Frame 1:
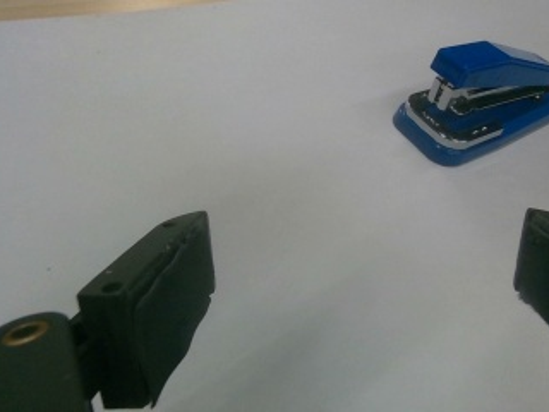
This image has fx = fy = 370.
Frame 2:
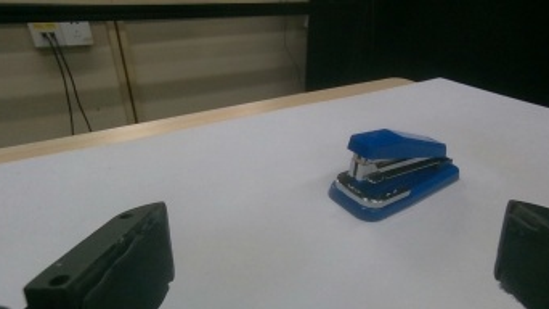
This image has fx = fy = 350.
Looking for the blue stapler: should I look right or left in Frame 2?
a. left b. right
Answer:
b.
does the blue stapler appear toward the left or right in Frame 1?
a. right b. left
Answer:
a.
